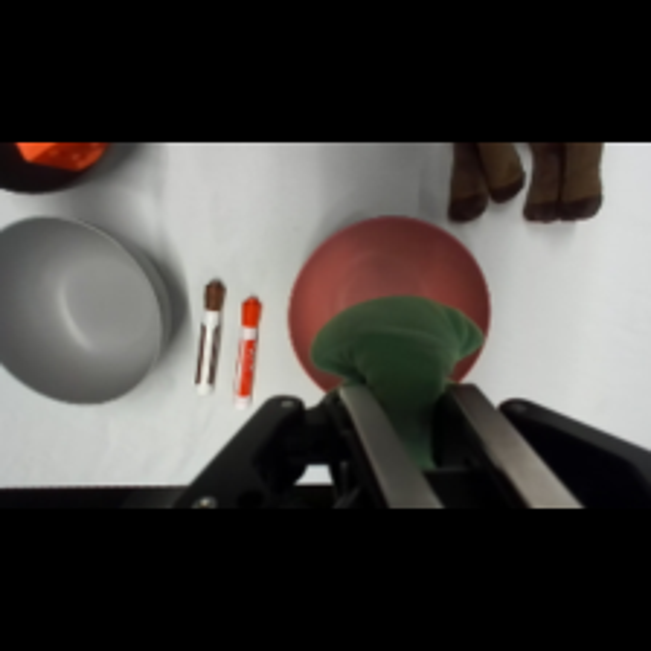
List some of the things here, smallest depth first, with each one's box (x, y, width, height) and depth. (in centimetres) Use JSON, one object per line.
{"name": "brown sock", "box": [561, 142, 43, 79], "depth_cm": 28.3}
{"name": "brown sock", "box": [450, 142, 76, 79], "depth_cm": 30.6}
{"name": "brown sock", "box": [526, 142, 38, 82], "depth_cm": 31.0}
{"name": "red bowl", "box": [291, 218, 200, 174], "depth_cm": 34.3}
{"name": "red marker", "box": [235, 299, 27, 111], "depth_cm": 37.2}
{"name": "gray bowl", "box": [0, 218, 171, 186], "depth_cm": 37.7}
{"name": "brown marker", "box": [195, 282, 32, 113], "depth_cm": 37.9}

